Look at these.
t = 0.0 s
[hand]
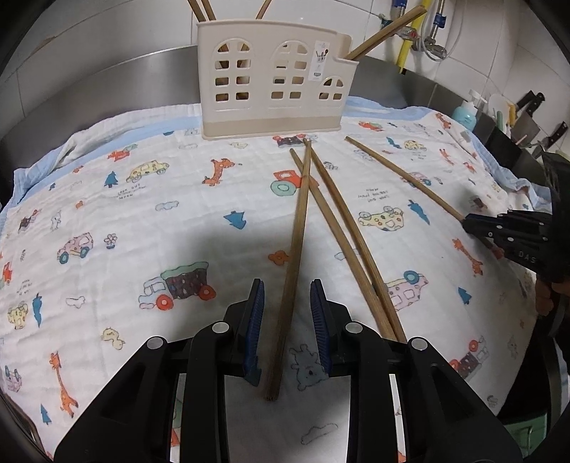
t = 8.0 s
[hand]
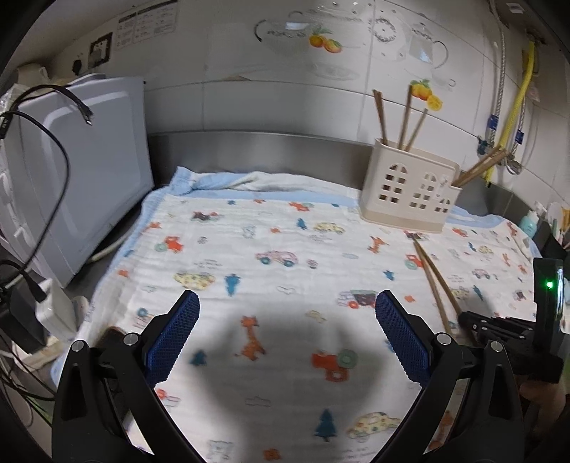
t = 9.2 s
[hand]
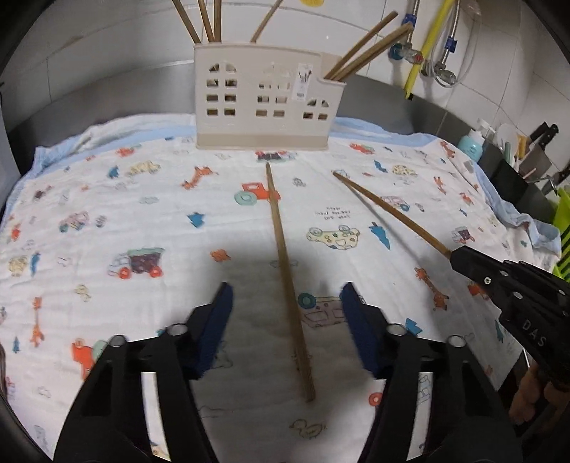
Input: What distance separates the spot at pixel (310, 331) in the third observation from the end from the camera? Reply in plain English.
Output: Approximately 120 millimetres.
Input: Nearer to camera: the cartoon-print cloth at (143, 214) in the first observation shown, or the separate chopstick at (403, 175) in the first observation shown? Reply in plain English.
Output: the cartoon-print cloth
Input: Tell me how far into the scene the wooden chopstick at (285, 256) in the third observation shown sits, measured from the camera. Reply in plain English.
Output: It's roughly 172 millimetres from the lens.
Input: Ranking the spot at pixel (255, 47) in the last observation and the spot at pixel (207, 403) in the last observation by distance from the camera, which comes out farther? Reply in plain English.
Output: It's the spot at pixel (255, 47) in the last observation.
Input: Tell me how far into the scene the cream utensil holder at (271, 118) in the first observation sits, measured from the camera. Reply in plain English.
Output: Approximately 236 millimetres.
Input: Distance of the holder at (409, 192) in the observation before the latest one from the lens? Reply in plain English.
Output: I'd estimate 335 millimetres.
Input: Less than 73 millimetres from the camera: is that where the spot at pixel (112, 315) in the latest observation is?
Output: No.
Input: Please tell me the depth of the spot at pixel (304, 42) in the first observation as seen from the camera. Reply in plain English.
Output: 167 millimetres or so.
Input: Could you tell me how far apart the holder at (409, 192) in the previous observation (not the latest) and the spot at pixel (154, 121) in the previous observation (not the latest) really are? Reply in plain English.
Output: Around 549 millimetres.
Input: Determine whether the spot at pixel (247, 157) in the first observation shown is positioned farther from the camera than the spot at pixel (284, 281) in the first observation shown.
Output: Yes.
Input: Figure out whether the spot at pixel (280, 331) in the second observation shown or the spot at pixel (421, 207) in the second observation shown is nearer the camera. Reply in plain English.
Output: Going with the spot at pixel (280, 331) in the second observation shown.
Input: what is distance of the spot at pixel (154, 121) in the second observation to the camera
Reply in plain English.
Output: I'd estimate 388 millimetres.
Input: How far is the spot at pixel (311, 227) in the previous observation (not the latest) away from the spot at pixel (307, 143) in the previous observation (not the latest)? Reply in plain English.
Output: Just about 176 millimetres.
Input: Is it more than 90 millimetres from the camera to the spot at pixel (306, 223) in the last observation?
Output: Yes.
